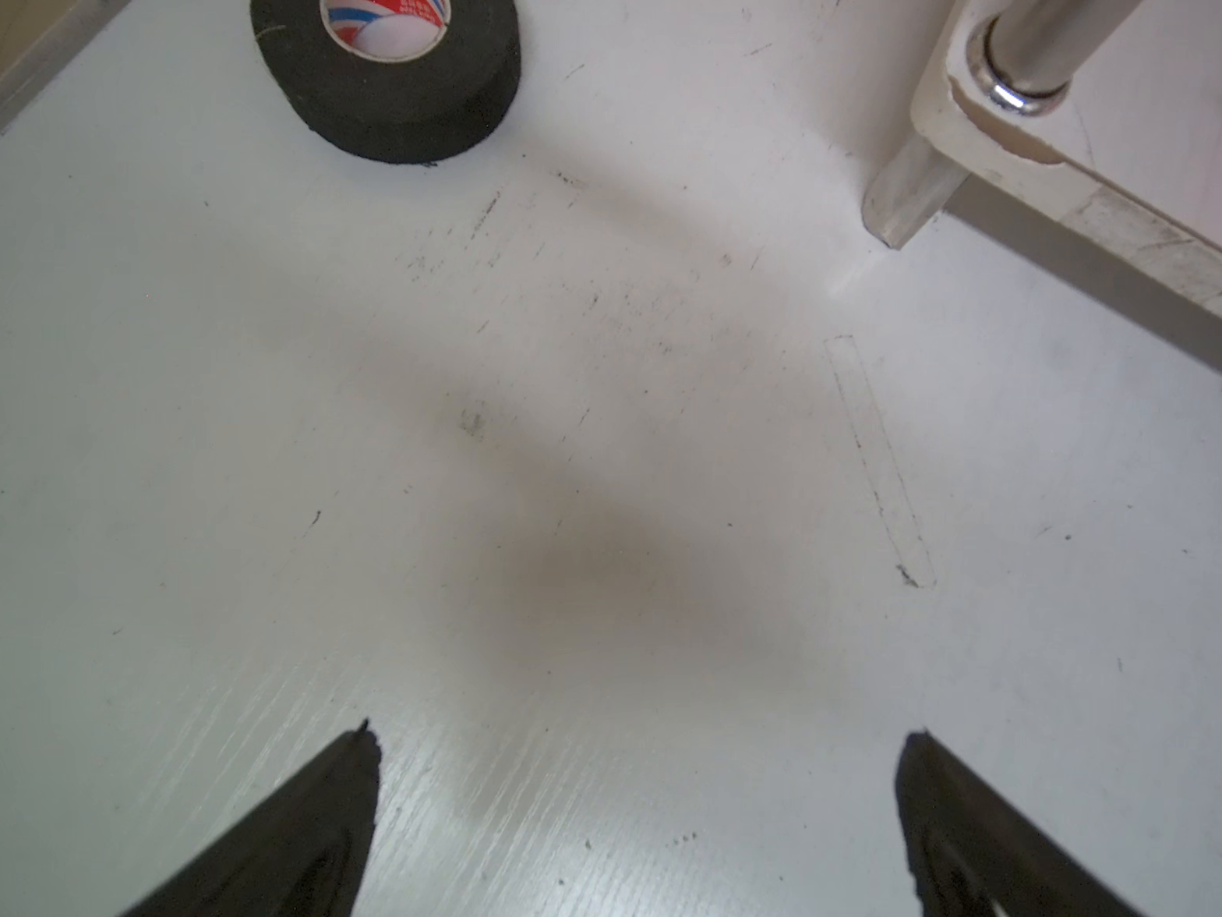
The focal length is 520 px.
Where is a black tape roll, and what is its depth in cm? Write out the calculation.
Location: (384, 82)
Endpoints: (277, 82), (519, 82)
Apparent size = 519 - 277 = 242 px
Real size: about 7.9 cm
Depth = focal length * real size / apparent size = 520 * 7.9 / 242 = 17.0 cm
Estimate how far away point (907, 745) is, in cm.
9.2
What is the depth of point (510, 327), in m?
0.183
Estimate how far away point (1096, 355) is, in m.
0.210
